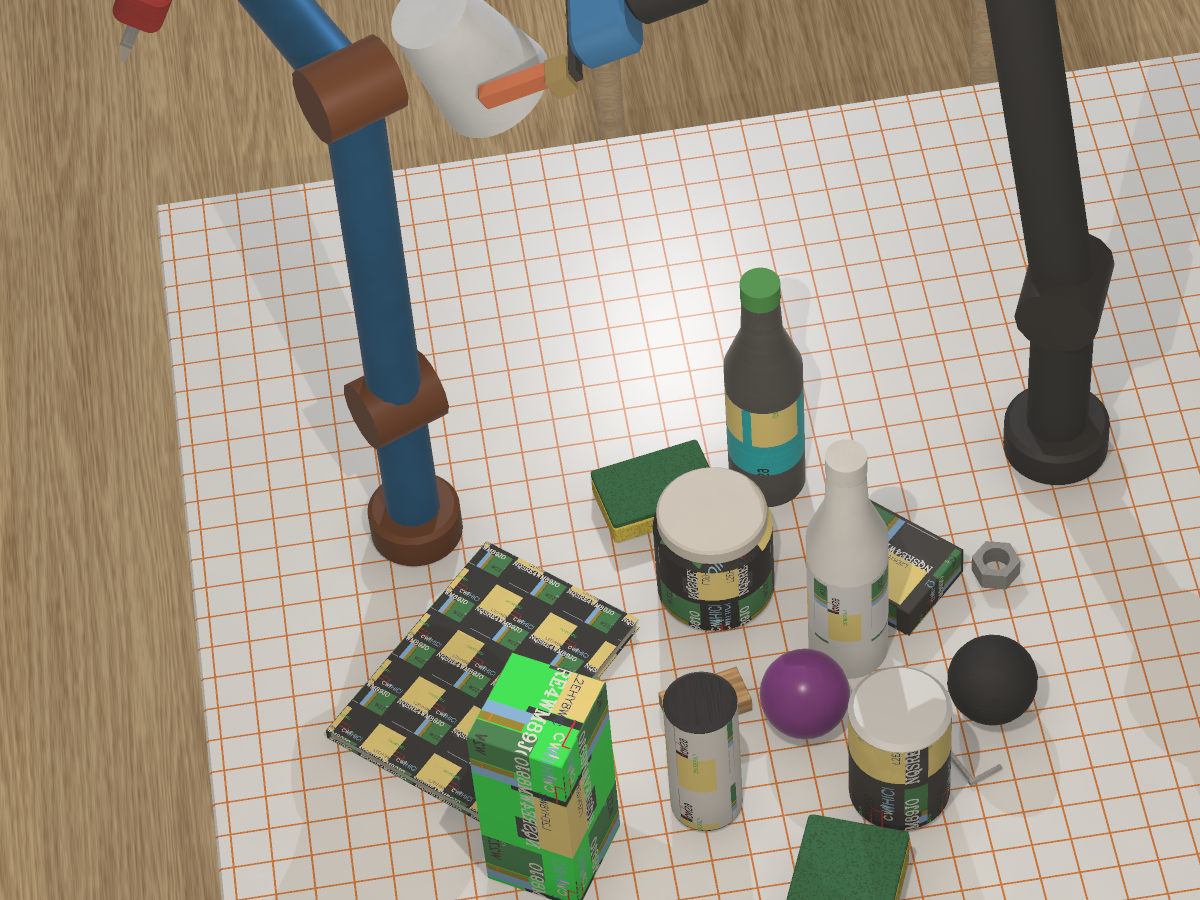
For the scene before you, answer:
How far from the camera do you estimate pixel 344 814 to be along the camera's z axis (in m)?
2.743

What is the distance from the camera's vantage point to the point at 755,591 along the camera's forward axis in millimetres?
2801

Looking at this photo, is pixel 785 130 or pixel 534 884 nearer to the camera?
pixel 534 884

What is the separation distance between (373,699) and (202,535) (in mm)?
222

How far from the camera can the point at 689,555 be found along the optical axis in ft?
9.049

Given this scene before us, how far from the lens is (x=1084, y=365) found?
2814 millimetres

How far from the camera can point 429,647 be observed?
2819 mm

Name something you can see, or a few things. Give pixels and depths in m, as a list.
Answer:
- jar [713, 549]: 2.752 m
- box [544, 778]: 2.558 m

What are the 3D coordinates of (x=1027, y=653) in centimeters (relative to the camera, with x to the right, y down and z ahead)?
(31.4, 14.9, 273.3)

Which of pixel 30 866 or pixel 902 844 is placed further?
pixel 30 866

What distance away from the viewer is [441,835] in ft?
8.944

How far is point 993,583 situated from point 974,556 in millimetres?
25

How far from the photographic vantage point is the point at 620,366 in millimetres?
2996

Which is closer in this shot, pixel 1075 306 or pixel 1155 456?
pixel 1075 306

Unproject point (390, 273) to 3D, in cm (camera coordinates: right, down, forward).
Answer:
(-14.8, -12.5, 263.4)

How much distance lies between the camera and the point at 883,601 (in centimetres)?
274.0

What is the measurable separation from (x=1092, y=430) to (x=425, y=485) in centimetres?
51.8

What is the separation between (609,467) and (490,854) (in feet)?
1.209
